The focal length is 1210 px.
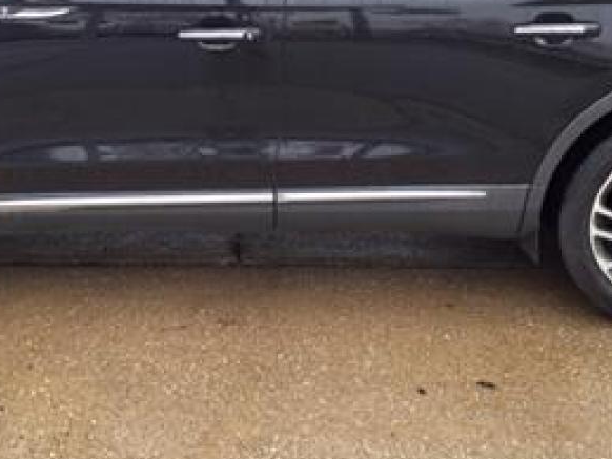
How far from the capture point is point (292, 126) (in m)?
3.95

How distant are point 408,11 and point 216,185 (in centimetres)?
85

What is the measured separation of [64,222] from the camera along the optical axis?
13.2 ft

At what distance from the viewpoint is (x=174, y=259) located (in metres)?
4.73

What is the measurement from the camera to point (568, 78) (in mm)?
3942

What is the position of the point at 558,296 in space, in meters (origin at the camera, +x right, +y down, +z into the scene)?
(0.91, 0.24, 4.49)

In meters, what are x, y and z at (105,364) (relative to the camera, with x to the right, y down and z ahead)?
(-0.63, 0.43, 3.85)

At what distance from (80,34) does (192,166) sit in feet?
1.86

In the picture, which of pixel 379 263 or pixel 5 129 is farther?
pixel 379 263

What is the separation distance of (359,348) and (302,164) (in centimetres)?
63

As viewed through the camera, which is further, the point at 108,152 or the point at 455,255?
the point at 455,255

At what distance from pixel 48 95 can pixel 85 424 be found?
3.53 ft

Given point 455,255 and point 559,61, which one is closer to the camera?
point 559,61

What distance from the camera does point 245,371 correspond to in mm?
3834

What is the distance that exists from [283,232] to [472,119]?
750mm

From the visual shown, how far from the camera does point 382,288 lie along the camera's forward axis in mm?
4510

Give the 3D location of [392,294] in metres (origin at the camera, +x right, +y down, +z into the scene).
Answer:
(0.31, 0.23, 4.45)

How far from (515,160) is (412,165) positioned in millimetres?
340

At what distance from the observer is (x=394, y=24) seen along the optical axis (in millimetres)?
3864

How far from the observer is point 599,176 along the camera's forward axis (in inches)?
160

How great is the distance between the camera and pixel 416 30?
3873mm
